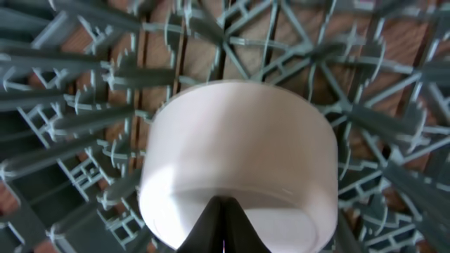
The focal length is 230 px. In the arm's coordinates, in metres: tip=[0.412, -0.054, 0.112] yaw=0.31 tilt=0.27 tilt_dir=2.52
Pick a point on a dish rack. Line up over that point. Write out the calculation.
Dish rack: at (70, 126)
Where the gripper would land: (243, 140)
Gap right in the picture ≈ -0.101 m
Gap up in the picture ≈ 0.024 m
Picture right, in the arm's axes = (cos(yaw), sin(yaw)) = (cos(0.31), sin(0.31)) = (0.952, 0.305)
Picture up, in the arm's axes = (-sin(yaw), cos(yaw)) = (-0.305, 0.952)
Move = gap right · picture right + gap up · picture up = -0.101 · (0.952, 0.305) + 0.024 · (-0.305, 0.952) = (-0.103, -0.008) m
New position = tip + move = (0.412, -0.054) + (-0.103, -0.008) = (0.309, -0.062) m
Distance to move = √((-0.103)² + (-0.008)²) = 0.103 m
Lined up already (within 0.02 m)? 0.103 ≥ 0.02, so no
